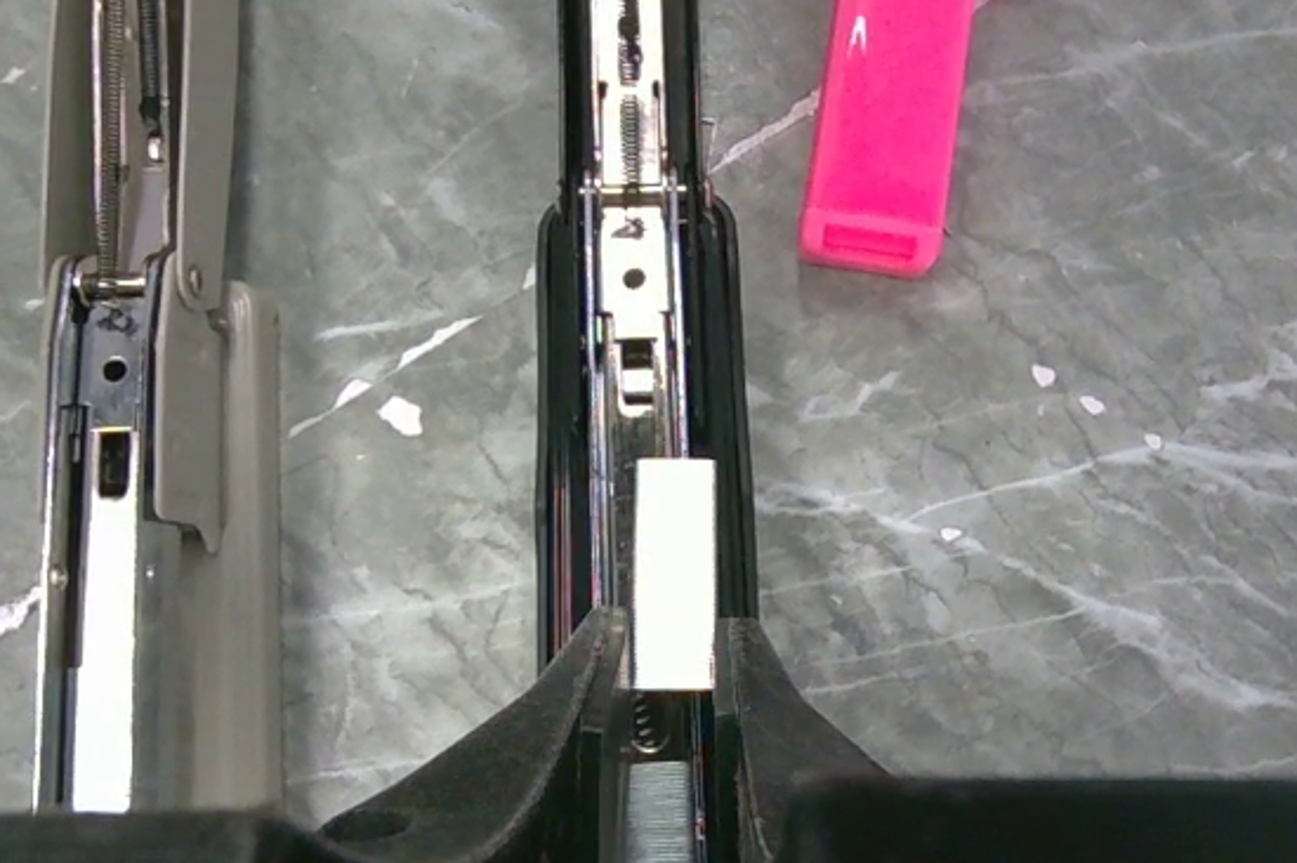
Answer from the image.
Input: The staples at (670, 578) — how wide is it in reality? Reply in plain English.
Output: To grasp the staples at (670, 578), the gripper must open about 12 mm.
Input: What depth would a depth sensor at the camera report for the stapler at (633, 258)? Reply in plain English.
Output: In this image, the depth of the stapler at (633, 258) is roughly 168 mm.
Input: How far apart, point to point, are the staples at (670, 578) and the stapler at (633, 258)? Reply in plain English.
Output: The distance from the staples at (670, 578) to the stapler at (633, 258) is 56 mm.
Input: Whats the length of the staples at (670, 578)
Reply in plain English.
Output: The object referred to as the staples at (670, 578) is roughly 34 mm long.
